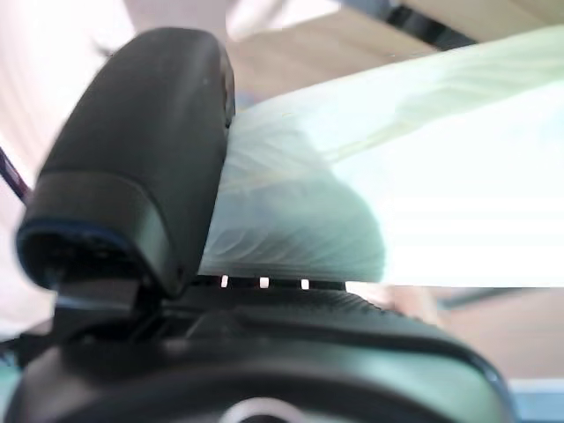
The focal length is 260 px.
* **the surface at x=129, y=312 camera distance:** 2.0 inches
* **the surface at x=92, y=267 observed depth:** 2.2 inches
* **Distance (the surface at x=142, y=193, the surface at x=129, y=312):** 0.9 inches
* **measured depth of the surface at x=109, y=266:** 2.2 inches
* **depth to the surface at x=142, y=193:** 2.1 inches
